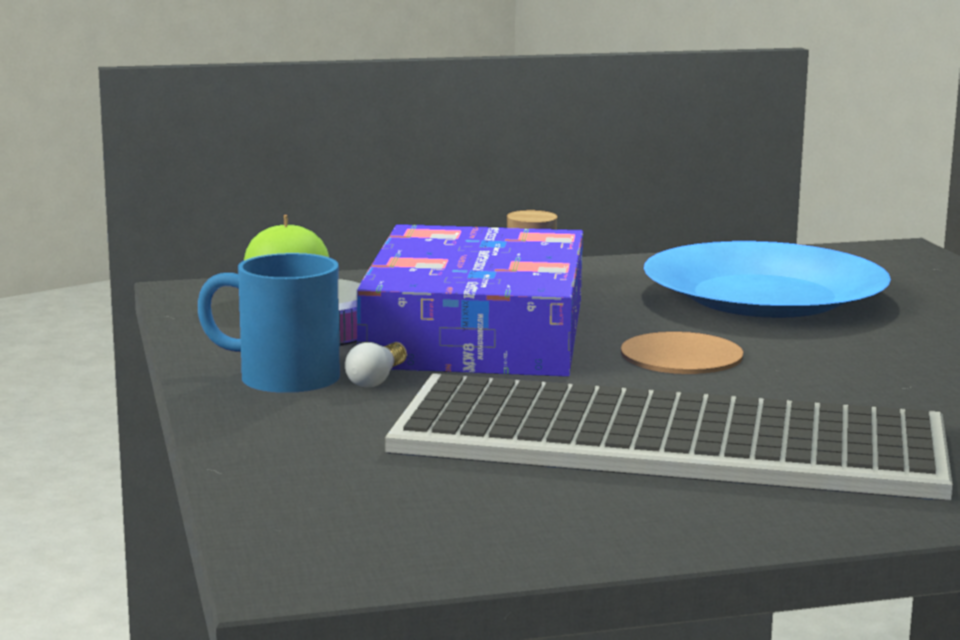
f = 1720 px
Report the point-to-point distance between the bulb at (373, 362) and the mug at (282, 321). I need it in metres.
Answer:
That's roughly 0.07 m.
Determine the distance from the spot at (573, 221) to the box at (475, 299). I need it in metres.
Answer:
About 0.69 m.
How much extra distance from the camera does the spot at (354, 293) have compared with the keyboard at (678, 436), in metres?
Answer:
0.25 m more distance.
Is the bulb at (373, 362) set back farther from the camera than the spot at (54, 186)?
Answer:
No.
